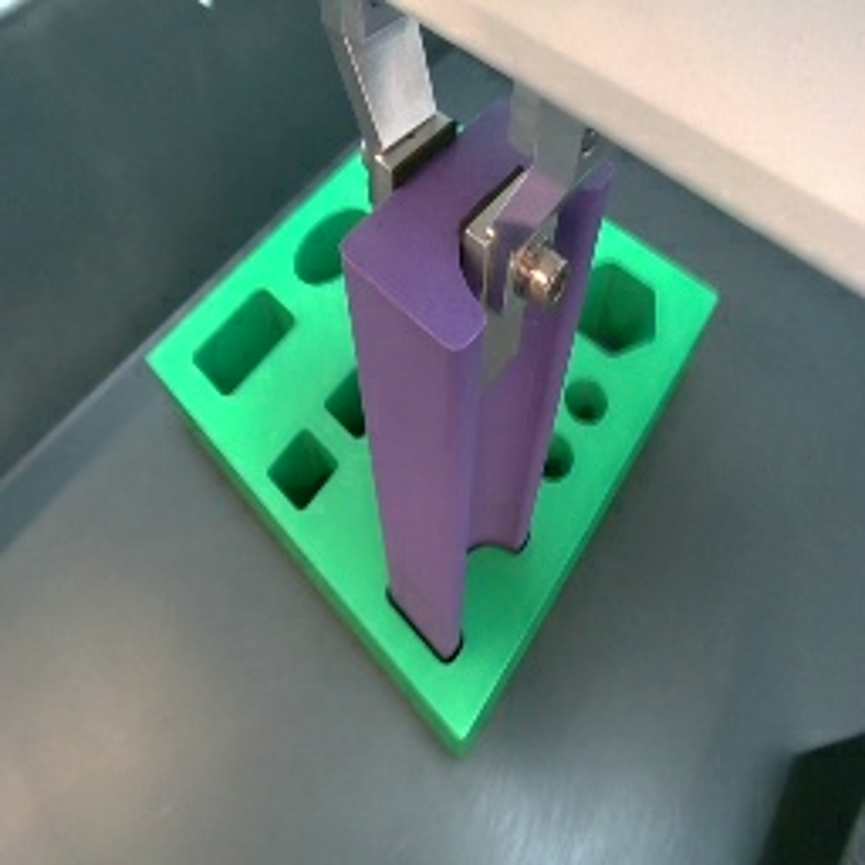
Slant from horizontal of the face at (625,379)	0 deg
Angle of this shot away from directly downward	32 deg
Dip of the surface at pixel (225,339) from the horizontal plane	82 deg
